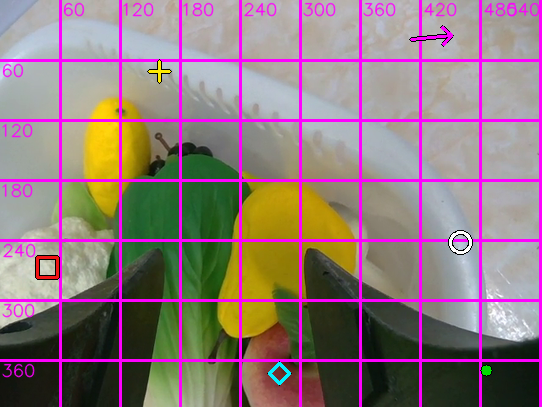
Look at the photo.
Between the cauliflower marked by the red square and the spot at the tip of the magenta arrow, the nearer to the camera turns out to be the cauliflower marked by the red square.
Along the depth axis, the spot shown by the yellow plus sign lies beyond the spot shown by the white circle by 0.063 m.
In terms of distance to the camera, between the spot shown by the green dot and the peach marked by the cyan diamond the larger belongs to the peach marked by the cyan diamond.
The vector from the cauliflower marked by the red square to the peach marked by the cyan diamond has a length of 0.199 m.
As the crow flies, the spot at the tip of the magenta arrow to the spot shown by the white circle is 0.243 m.
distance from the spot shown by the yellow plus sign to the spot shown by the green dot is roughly 0.205 m
